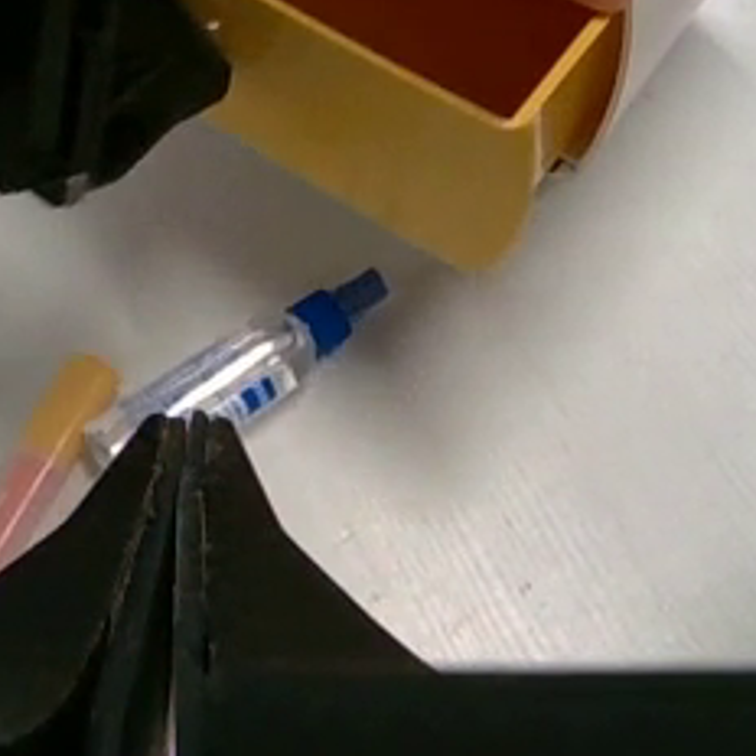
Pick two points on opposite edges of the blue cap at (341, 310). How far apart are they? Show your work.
True span ~ 3.7 cm
Edges: (309, 331), (387, 283)
Span in the image = sqrt((387 - 309)**2 + (331 - 283)**2) = 92 px
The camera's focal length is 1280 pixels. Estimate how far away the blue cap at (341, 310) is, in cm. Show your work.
Depth = focal length * true span / span in the image = 1280 * 3.7 / 92 = 51.5 cm
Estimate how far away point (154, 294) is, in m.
0.520
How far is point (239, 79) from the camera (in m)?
0.399
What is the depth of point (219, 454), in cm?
13.3
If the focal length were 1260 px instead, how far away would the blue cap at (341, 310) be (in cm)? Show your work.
Depth = focal length * true span / span in the image = 1260 * 3.7 / 92 = 50.7 cm
